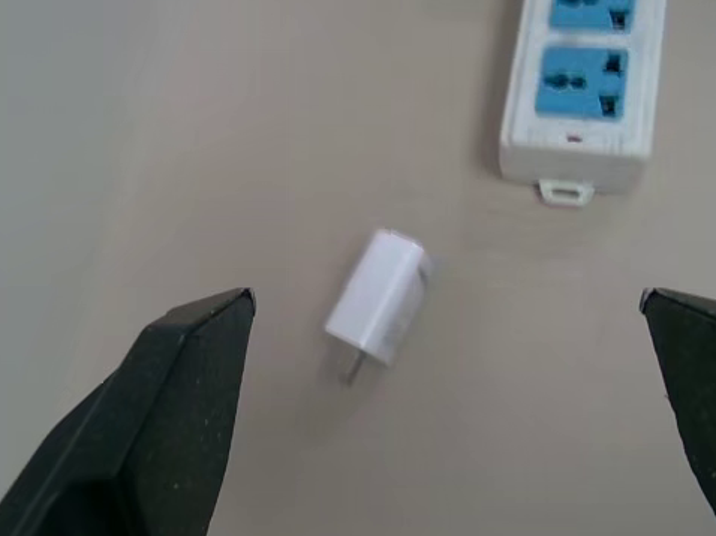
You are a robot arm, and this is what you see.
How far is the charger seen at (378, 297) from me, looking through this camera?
23.4 centimeters.

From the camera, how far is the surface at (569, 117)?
22.8 centimeters.

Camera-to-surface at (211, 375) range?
8.4 centimeters.

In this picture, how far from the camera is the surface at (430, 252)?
26.4 centimeters.

